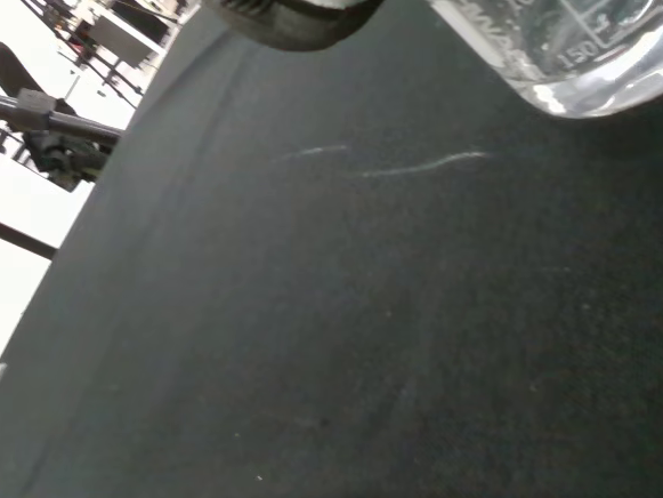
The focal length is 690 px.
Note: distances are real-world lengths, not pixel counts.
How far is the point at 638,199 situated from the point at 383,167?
10.2 cm

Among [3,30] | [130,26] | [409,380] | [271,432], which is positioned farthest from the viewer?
[130,26]

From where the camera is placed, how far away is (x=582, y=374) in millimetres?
128

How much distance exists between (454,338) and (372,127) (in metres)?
0.114

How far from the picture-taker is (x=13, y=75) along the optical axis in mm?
2989

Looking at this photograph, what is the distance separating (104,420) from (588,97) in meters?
0.240

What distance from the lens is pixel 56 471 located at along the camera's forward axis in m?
0.317

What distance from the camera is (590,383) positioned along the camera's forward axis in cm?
12.5

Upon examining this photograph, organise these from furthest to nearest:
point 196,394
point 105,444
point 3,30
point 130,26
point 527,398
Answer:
point 130,26 → point 3,30 → point 105,444 → point 196,394 → point 527,398

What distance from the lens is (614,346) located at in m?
0.125

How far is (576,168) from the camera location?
0.157 meters

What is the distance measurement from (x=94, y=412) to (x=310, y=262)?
15.0 cm

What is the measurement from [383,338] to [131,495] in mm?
123

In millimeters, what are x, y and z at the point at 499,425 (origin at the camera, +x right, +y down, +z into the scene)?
(33, 35, 136)

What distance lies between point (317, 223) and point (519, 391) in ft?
0.401

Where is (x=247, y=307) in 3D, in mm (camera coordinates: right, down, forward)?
(-31, 21, 254)

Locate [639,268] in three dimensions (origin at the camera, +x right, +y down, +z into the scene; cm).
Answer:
(5.7, 0.4, 13.0)

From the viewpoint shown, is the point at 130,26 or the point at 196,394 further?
the point at 130,26

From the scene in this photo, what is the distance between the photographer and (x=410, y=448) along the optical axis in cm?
15.2

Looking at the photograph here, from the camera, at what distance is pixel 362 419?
6.68 inches

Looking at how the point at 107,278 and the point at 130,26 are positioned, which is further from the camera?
the point at 130,26

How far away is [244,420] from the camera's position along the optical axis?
8.38 inches

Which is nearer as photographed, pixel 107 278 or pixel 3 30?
pixel 107 278
